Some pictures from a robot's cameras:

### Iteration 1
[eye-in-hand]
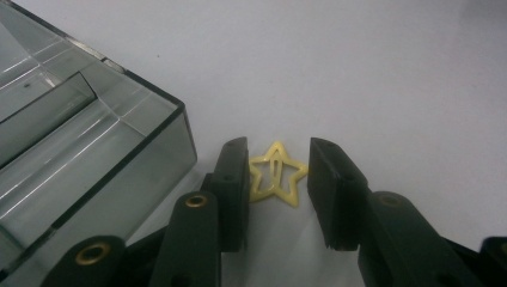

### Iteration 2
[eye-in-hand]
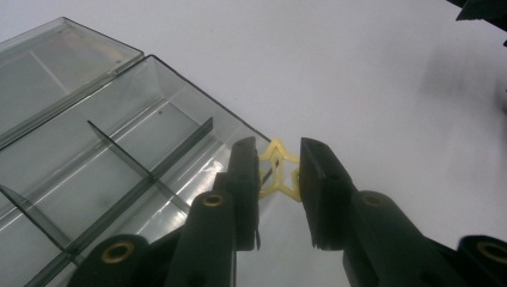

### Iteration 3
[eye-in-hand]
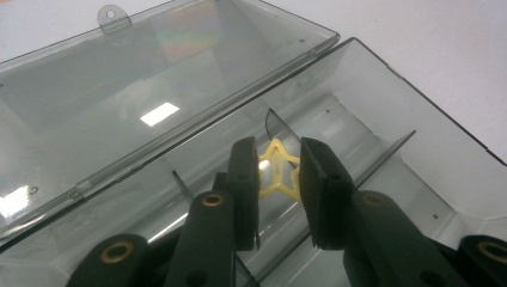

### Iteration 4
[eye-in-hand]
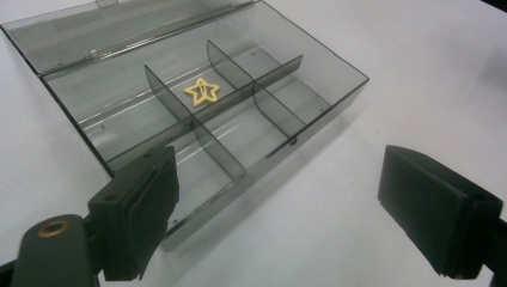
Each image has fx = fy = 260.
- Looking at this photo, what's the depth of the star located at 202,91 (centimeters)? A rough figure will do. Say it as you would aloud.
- twenty-two centimetres
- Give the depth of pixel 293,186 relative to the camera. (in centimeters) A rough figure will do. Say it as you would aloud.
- nineteen centimetres
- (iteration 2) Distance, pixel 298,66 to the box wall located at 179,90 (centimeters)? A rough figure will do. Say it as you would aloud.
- thirteen centimetres
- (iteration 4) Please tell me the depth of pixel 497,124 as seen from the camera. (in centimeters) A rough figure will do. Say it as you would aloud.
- twenty-seven centimetres
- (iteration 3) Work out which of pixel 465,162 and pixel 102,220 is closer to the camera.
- pixel 102,220
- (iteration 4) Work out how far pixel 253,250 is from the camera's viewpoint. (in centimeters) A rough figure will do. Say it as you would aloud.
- sixteen centimetres
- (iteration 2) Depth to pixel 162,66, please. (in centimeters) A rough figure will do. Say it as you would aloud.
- nineteen centimetres
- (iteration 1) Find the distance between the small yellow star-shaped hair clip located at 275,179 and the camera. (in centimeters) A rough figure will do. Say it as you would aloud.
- eleven centimetres
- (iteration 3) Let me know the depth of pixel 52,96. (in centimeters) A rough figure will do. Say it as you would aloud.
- fifteen centimetres
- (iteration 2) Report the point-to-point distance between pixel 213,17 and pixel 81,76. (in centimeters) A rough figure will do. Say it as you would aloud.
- fifteen centimetres
